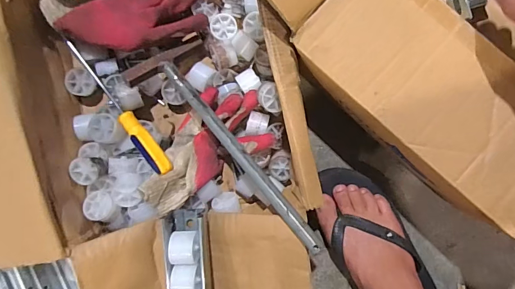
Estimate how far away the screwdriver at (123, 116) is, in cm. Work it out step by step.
Edge pixels: (65, 37), (165, 174)
Physical size parallel to the image plane ≈ 20.2 cm
Size in pixels = √((165 − 65)² + (174 − 37)²) = 170 px
Focal length ≈ 380 px
Distance from the camera = focal length × physical size / size in pixels = 380 × 20.2 / 170 = 45.2 cm
